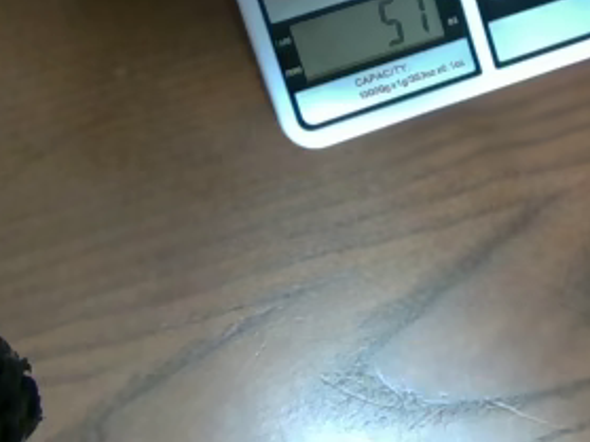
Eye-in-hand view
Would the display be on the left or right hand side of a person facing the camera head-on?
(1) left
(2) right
(1)
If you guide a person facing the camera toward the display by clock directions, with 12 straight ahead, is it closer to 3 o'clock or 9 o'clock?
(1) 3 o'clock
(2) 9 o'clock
(2)
